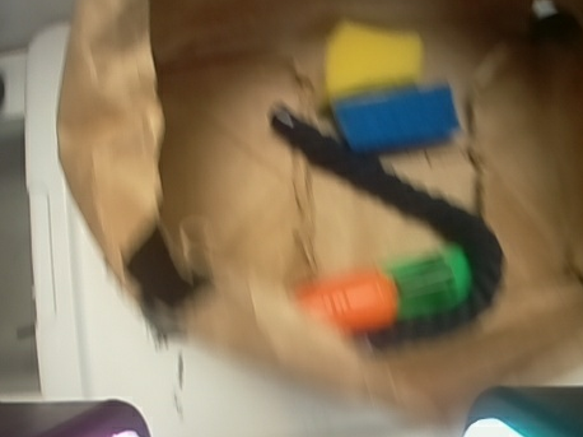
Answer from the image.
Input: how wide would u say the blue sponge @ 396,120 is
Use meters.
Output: about 0.032 meters
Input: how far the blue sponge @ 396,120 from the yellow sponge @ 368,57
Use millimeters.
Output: about 38 millimeters
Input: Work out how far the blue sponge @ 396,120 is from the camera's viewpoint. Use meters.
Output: about 0.228 meters
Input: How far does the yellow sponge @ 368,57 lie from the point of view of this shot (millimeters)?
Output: about 226 millimeters
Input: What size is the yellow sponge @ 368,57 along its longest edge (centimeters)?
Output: about 5.3 centimeters
